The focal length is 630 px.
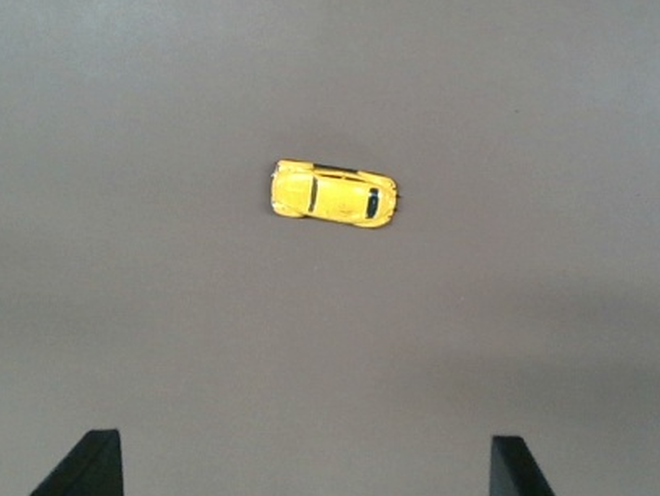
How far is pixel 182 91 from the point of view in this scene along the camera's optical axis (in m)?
0.536

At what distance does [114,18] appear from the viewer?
0.526 meters

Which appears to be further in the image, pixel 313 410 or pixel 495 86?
pixel 313 410

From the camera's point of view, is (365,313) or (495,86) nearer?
(495,86)

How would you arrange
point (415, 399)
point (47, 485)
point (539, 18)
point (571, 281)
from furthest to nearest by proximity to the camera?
point (415, 399) > point (571, 281) > point (539, 18) > point (47, 485)

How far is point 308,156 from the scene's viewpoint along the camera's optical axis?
54.2cm

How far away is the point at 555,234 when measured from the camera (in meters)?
0.542

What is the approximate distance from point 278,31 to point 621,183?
1.052 ft

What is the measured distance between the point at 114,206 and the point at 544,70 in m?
0.390

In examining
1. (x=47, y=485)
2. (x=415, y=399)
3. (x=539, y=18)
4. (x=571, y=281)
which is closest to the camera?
(x=47, y=485)

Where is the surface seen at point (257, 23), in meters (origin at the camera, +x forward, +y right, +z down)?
(0.519, -0.061, -0.188)

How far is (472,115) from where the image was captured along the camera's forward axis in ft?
1.719

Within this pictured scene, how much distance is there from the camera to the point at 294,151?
0.542m

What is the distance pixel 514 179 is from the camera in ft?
1.750

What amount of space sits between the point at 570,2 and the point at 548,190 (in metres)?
0.156

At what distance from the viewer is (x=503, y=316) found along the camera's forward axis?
56.2cm

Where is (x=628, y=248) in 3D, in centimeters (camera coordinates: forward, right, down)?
(54.0, 26.2, 0.1)

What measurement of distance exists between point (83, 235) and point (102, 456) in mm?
464

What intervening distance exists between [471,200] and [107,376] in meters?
0.373

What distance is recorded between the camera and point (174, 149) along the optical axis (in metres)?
0.548

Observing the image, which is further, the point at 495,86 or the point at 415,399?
the point at 415,399

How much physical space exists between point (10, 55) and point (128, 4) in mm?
114

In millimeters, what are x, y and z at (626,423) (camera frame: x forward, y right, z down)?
(577, 275, 163)
